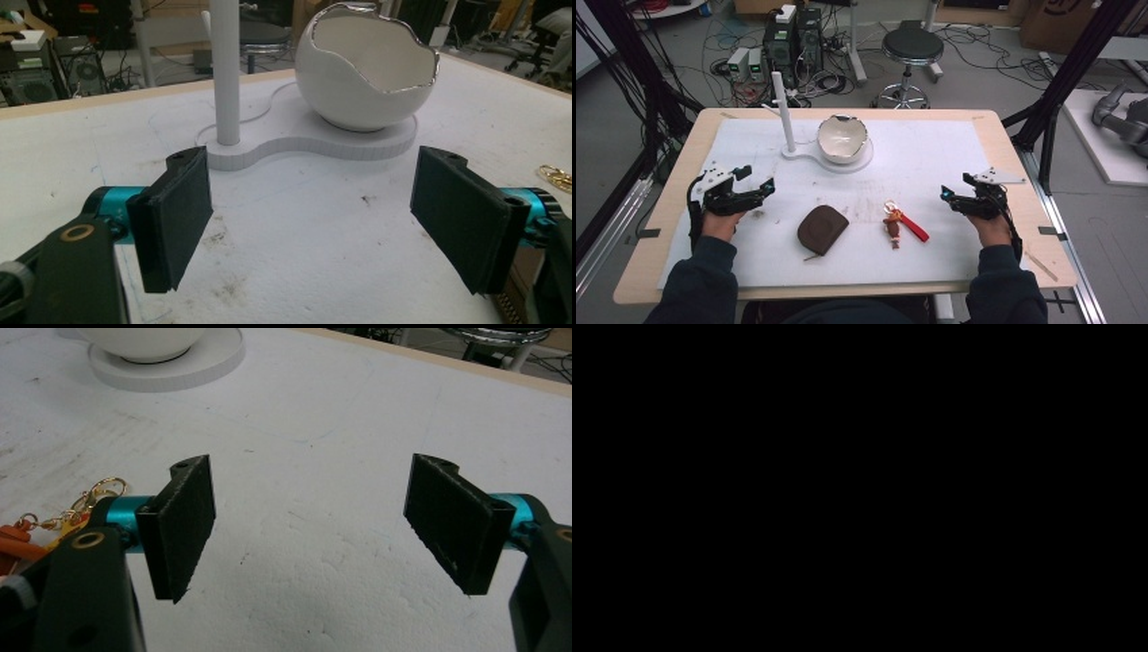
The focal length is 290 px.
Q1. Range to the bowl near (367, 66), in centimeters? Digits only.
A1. 33.9

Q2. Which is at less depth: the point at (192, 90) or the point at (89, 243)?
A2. point at (89, 243)

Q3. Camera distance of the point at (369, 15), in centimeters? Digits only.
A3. 30.3

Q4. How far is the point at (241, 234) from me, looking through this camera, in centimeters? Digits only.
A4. 19.9

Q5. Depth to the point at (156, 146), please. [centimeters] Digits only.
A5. 27.1

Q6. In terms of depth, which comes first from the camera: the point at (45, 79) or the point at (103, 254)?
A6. point at (103, 254)

